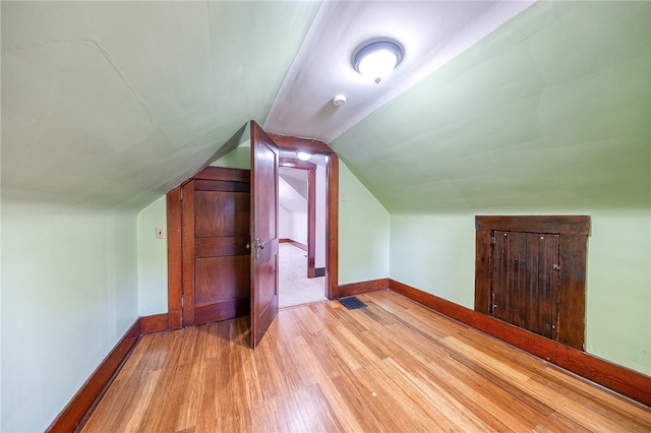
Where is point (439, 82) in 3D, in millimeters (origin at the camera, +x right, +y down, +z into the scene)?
(732, -856, 1482)

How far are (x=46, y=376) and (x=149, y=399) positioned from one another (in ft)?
1.92

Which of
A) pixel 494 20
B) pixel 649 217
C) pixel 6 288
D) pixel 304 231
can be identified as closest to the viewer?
pixel 6 288

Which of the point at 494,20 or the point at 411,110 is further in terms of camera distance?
the point at 411,110

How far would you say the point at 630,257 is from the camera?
1.47 meters

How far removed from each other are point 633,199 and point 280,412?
2.48 m

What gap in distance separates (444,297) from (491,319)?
19.2 inches

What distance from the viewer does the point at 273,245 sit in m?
2.49

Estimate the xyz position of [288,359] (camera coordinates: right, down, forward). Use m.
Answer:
(-0.29, 1.12, 1.81)

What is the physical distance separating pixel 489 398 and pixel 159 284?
2733 millimetres

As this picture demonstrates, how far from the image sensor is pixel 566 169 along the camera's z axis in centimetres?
150

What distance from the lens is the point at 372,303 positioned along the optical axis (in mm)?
2877

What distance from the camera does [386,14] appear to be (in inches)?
43.1

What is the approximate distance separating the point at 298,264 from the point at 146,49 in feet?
15.2

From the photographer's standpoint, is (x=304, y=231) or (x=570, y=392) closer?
(x=570, y=392)

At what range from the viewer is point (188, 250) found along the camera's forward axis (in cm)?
228

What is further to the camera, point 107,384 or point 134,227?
point 134,227

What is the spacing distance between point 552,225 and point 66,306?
317 centimetres

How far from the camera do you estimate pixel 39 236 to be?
101 centimetres

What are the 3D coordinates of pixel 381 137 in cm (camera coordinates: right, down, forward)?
(54, -75, 222)

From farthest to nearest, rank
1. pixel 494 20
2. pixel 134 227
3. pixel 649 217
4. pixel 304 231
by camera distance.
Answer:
pixel 304 231
pixel 134 227
pixel 649 217
pixel 494 20

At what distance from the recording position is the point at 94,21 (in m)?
0.48

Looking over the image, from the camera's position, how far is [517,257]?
202cm
